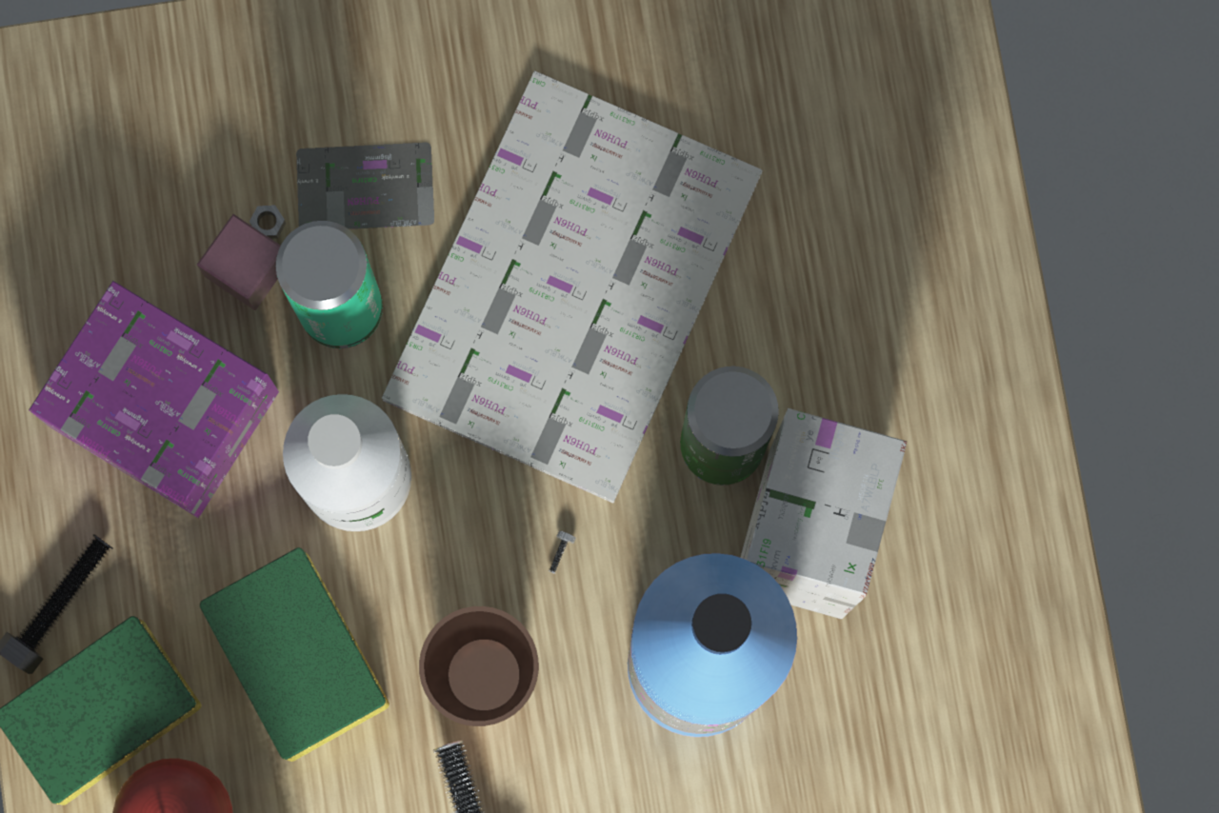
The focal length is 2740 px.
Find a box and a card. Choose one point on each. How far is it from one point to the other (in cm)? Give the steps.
Box: pixel (823, 510), depth: about 155.4 cm
Card: pixel (366, 185), depth: about 174.2 cm
Offset in the image plane: about 34.1 cm
Depth offset = 174.2 - 155.4 = 18.8 cm
Distance = sqrt(offset in the image plane^2 + depth offset^2) = sqrt(34.1^2 + 18.8^2) = 38.9 cm
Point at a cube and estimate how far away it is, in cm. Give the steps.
Position in the image: (241, 262)
Opposite edges: (225, 289), (262, 234)
Size in the image = sqrt((262 - 225)^2 + (289 - 234)^2) = 66 px
Actual size: about 4.1 cm
Distance = focal length * actual size / size in the image = 2740 * 4.1 / 66 = 170.2 cm
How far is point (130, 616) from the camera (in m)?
1.67
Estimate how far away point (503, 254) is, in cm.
172.7
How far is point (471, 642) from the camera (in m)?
1.69
